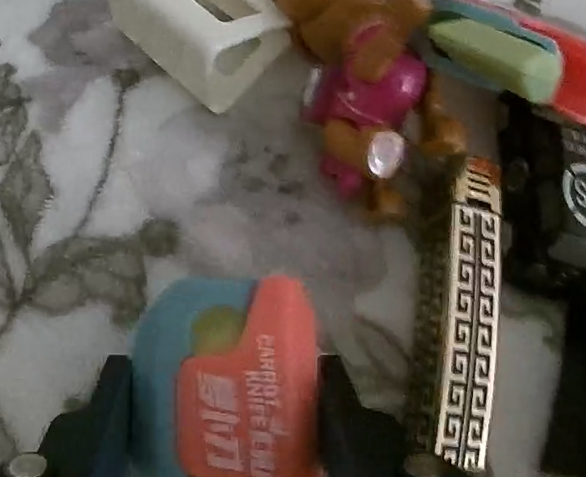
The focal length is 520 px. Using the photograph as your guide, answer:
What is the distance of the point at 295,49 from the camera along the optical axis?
0.530ft

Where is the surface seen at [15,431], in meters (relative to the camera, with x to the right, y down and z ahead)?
(-0.070, 0.050, 0.112)

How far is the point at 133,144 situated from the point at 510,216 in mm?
112

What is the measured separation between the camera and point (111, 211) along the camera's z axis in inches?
5.34

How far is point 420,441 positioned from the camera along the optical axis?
11.4cm

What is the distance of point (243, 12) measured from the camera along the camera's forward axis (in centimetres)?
13.6

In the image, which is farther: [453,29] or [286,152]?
[286,152]

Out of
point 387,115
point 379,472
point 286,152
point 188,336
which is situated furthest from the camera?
point 286,152

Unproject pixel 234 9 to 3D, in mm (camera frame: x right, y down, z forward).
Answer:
(-15, -65, 136)

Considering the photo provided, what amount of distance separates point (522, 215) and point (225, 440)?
10.0 cm

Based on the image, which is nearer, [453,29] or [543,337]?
[453,29]

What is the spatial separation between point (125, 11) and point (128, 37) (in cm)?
1.5

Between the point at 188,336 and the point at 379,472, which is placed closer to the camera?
the point at 379,472

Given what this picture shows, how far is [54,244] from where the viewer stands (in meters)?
0.13

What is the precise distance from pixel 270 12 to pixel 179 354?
0.10 meters

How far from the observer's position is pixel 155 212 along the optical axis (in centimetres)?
13.7

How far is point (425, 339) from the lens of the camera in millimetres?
126

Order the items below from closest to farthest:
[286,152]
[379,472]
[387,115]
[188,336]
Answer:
[379,472]
[188,336]
[387,115]
[286,152]

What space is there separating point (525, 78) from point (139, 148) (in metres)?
0.10

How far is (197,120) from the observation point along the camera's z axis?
0.15 metres

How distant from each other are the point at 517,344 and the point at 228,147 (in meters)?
0.10

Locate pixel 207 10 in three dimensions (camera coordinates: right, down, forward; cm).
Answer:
(-2.3, -6.5, 13.5)

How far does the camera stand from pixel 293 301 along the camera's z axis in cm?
10.8
